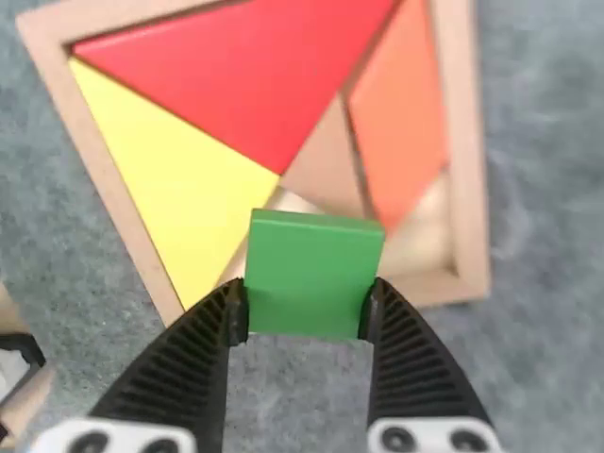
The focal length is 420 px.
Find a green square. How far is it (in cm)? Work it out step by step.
Location: (311, 266)
Endpoints: (246, 270), (373, 280)
Span in pixels = √((373 − 246)² + (280 − 270)²) = 127 px
Actual span ≈ 3.7 cm
Distance = focal length × actual span / span in pixels = 420 × 3.7 / 127 = 12.2 cm
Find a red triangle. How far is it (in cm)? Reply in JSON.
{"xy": [252, 70], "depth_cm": 12.1}
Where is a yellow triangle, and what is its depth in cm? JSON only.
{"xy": [195, 191], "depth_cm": 13.8}
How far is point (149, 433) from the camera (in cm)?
7.3
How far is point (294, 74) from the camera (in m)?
0.121
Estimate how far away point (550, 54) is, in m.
0.127
